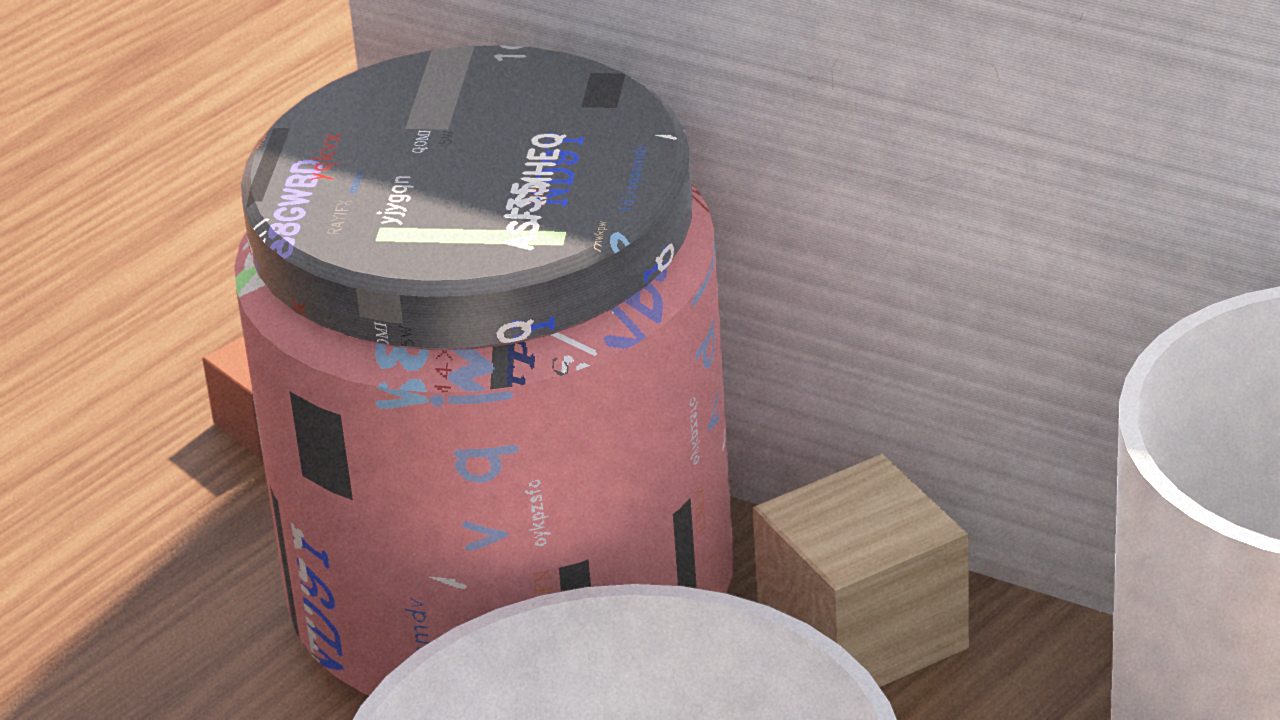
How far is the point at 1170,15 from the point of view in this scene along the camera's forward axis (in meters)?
0.58

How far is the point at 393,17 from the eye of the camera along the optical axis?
0.68 m

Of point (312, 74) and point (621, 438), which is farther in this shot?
point (312, 74)

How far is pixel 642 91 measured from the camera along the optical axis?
2.095ft

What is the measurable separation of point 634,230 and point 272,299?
0.224ft

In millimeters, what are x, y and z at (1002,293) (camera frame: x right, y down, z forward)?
(67, -12, 637)

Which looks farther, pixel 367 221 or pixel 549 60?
pixel 549 60

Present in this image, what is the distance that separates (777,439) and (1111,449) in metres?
0.07

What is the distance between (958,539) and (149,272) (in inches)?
8.94

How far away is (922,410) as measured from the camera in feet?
2.18

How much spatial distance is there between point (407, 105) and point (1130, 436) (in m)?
0.16

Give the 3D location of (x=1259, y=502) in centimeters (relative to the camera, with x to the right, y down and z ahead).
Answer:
(11.0, 2.5, 61.2)

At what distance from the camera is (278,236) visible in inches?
23.92

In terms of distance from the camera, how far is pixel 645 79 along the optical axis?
653 millimetres

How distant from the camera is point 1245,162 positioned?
0.59 metres

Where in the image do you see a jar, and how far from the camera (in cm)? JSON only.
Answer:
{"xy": [480, 347], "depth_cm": 60.1}

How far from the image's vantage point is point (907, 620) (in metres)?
0.65

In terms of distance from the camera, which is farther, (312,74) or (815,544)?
(312,74)
